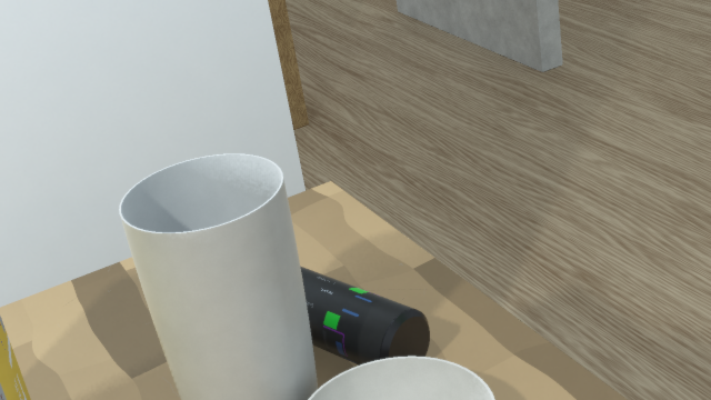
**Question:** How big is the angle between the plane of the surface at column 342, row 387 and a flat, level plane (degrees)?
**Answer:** 82

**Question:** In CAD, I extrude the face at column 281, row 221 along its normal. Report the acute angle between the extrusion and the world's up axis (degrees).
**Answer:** 90

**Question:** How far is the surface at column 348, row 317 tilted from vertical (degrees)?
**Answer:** 52

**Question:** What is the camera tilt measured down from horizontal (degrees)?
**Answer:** 27

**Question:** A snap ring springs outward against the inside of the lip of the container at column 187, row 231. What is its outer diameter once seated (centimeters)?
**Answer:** 10.4

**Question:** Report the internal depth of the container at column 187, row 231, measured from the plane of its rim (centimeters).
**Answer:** 18.1

